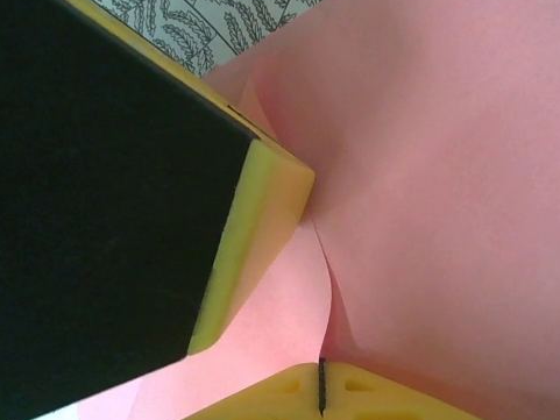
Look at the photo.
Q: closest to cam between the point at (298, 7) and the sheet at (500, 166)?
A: sheet at (500, 166)
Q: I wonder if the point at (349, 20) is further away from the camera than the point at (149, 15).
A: No
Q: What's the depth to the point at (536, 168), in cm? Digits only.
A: 7.7
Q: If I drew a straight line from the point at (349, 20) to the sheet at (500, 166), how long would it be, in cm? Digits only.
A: 4.4
